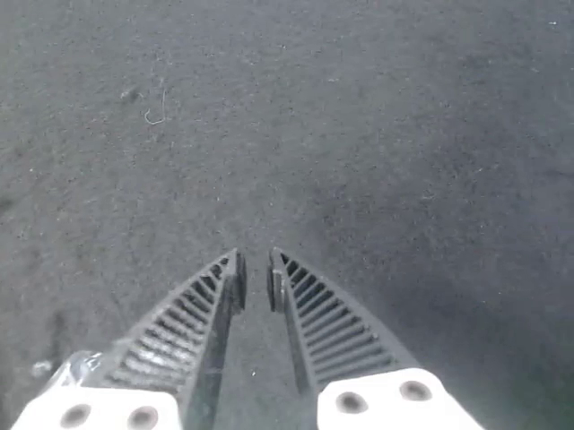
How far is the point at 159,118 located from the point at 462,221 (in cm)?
15.2

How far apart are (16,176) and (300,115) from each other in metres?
0.15

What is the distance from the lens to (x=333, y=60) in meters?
0.20

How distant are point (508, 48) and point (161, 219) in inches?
6.88

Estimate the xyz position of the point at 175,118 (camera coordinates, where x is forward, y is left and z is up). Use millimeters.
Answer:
(207, 54, 46)

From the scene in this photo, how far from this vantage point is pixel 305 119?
0.19 metres

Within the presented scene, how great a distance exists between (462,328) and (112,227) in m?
0.16

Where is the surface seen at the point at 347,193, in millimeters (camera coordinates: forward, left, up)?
(178, -29, 7)

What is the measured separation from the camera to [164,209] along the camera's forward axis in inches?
7.67

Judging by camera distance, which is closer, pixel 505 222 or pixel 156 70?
pixel 505 222

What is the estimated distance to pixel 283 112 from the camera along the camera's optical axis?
0.20 meters

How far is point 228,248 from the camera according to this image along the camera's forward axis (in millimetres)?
183

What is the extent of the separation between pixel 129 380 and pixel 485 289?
13.1 centimetres

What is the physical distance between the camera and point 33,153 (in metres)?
0.22

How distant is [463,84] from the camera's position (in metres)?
0.18

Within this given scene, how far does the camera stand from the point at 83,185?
208mm

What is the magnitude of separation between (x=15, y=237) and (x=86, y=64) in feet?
0.33

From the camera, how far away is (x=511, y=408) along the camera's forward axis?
0.474 feet

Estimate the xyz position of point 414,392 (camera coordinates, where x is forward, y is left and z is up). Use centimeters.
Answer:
(8.0, -2.6, -3.6)
